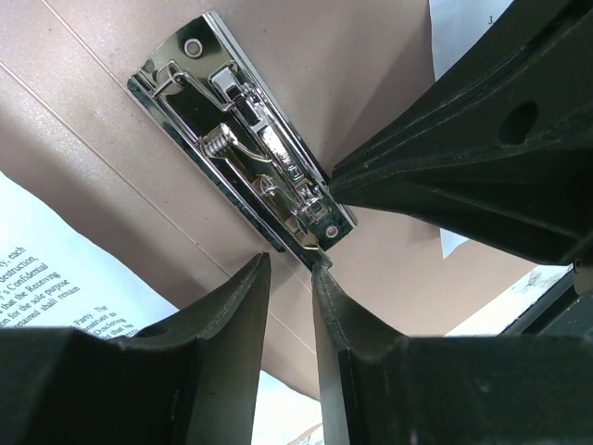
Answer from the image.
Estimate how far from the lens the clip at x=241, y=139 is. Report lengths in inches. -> 5.0 inches
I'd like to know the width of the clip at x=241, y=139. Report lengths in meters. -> 0.035 meters
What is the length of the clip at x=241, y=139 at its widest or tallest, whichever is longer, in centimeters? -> 10.2 centimeters
